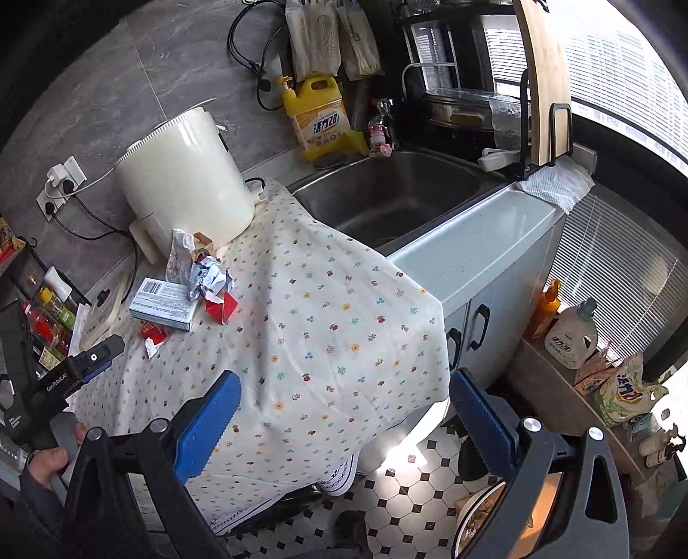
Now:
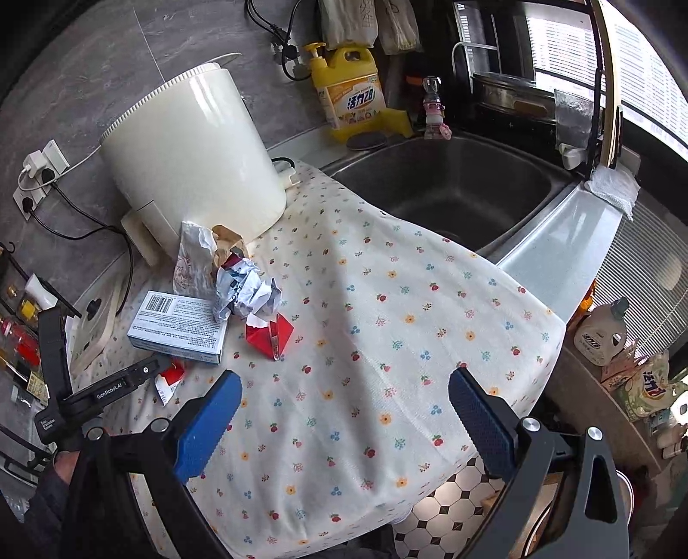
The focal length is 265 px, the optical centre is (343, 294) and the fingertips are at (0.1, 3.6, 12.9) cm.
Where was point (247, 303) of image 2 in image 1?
[208, 286]
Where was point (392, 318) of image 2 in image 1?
[295, 294]
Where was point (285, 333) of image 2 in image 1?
[231, 306]
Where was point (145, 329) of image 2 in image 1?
[141, 304]
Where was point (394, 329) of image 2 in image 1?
[294, 301]
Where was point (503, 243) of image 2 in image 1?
[410, 238]
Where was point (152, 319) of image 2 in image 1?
[146, 297]
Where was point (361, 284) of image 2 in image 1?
[282, 272]
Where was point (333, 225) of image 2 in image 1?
[276, 232]
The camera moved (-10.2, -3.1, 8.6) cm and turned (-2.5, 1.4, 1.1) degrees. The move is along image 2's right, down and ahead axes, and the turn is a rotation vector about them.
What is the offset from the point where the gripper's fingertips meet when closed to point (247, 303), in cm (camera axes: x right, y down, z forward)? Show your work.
In image 1: (208, 286)
Lens distortion: too large to triangulate
Estimated depth ≈ 23.3 cm
Right of the camera ≈ -8.9 cm
Down from the camera ≈ 0.8 cm
Offset = (right, down, depth) - fingertips = (-8.9, 0.8, 23.3) - (0.1, 3.6, 12.9) = (-9.0, -2.8, 10.4) cm
Would the fingertips close on that exact spot? no
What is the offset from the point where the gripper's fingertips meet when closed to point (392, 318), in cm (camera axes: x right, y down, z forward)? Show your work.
In image 1: (295, 294)
Lens distortion: small
Without the rotation = (295, 294) rotated by (2.5, -1.4, -1.1) degrees = (288, 283)
Shift in x = 288 - 392 = -104 px
Pixels from centre = 288 - 343 = -55 px
Depth = (focal length · move right - pixels from centre · move ahead) / shift = (265 · (-10.2) - (-55) · 8.6) / (-104) = (-2703 - (-473)) / (-104) = -2230 / (-104) = 21.4 cm
Right of the camera = (x - centre x) · depth / focal length = (392 - 343) · 21.4 / 265 = 4.0 cm
Down from the camera = (y - centre y) · depth / focal length = (318 - 294) · 21.4 / 265 = 1.9 cm
Offset = (right, down, depth) - fingertips = (4.0, 1.9, 21.4) - (0.1, 3.6, 12.9) = (3.9, -1.7, 8.5) cm
Would the fingertips close on that exact spot? no
